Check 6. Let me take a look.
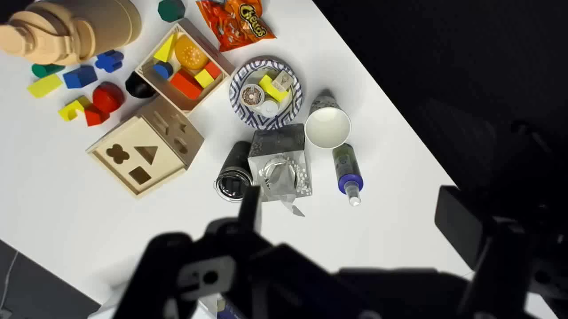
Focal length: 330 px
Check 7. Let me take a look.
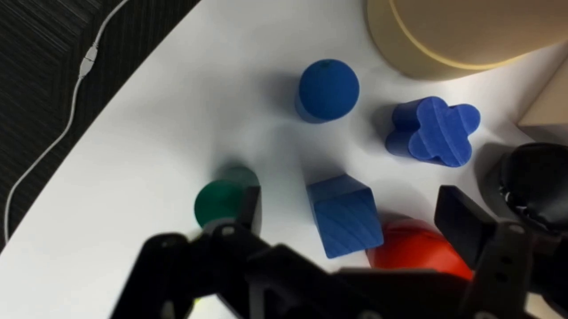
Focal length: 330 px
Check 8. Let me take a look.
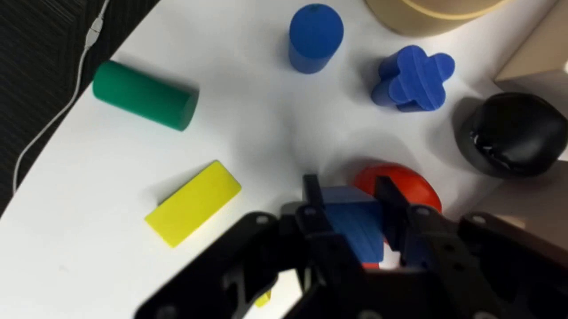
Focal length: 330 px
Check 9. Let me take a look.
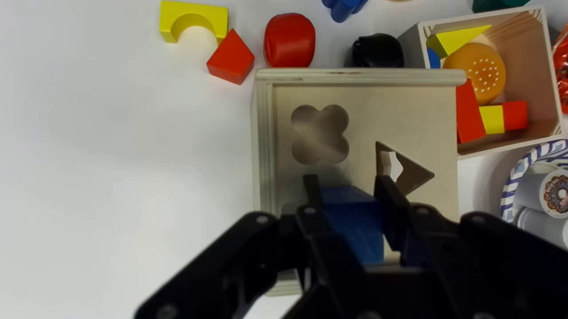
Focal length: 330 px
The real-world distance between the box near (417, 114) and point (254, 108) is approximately 10.9 cm.
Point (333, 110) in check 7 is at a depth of 15.5 cm.
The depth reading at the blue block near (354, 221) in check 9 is 14.7 cm.
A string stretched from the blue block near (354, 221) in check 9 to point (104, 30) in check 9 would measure 30.7 cm.
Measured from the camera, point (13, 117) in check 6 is 74.8 cm away.
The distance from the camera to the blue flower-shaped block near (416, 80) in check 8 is 19.9 cm.
